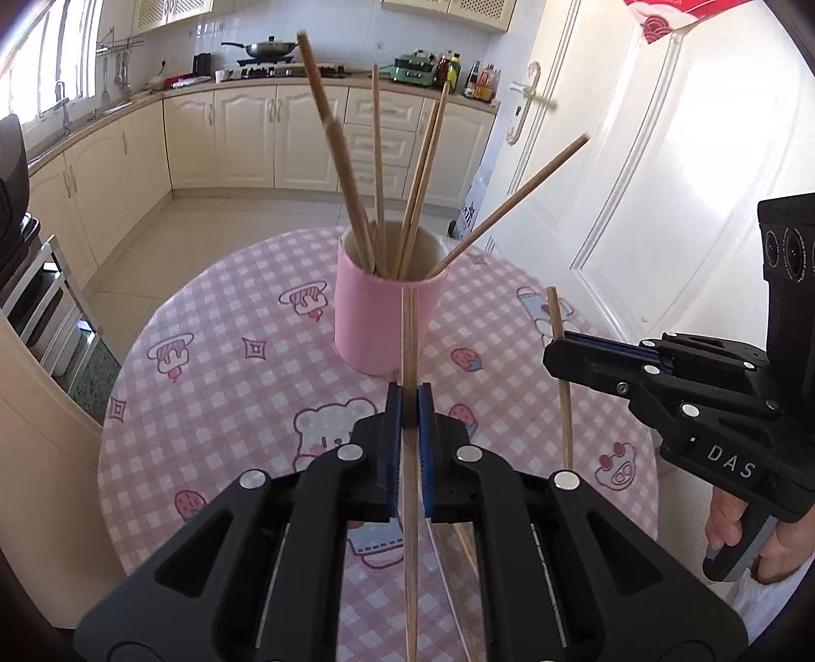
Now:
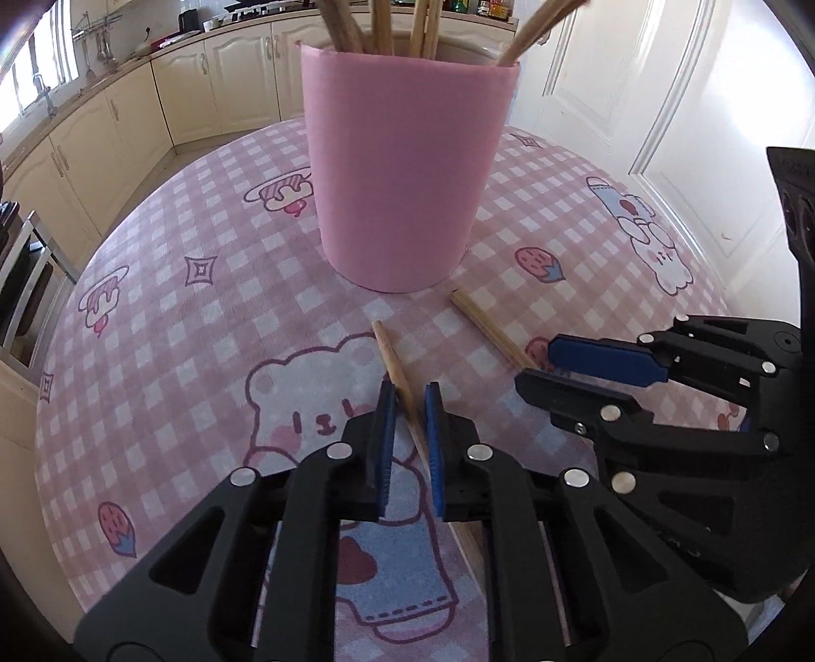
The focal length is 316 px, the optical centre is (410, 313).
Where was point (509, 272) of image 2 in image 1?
[445, 365]
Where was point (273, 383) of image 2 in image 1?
[310, 421]
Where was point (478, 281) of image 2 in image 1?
[426, 370]
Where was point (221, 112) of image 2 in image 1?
[221, 166]
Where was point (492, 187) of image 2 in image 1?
[443, 304]
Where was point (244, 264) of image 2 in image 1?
[286, 350]
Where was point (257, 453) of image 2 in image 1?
[300, 458]
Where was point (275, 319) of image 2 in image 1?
[309, 386]
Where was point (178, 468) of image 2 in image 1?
[248, 466]
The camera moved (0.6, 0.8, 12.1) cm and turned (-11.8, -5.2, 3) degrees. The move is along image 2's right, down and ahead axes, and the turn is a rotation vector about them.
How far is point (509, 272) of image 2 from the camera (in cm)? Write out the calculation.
Same point in image 1: (445, 365)
Lens distortion: small
Without the rotation = (445, 365) rotated by (11.8, 5.2, -3) degrees = (475, 297)
Parallax in x = 475 - 509 = -34 px
Pixels from centre = 475 - 410 = 65 px
Depth = (focal length * move right - pixels from centre * move ahead) / parallax = (316 * 0.6 - 65 * 12.1) / (-34) = (189.6 - 786.5) / (-34) = -596.9 / (-34) = 17.6 cm
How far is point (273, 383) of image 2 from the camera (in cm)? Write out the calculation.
Same point in image 1: (310, 421)
Lens distortion: too large to triangulate
Estimated depth: about 12.3 cm
